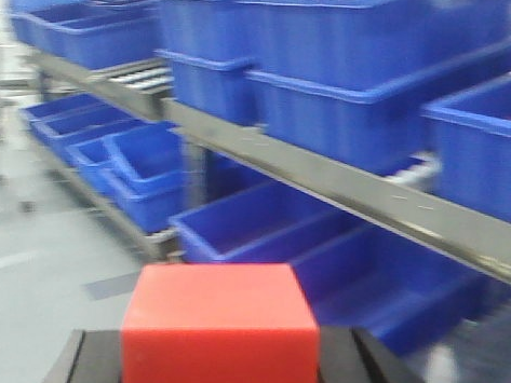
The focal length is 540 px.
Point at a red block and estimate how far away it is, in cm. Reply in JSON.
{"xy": [219, 379], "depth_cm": 9.3}
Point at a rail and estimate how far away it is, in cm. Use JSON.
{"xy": [347, 190], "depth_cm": 108.2}
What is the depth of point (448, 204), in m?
0.890
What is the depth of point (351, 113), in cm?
103.2
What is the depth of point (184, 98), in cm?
156.2
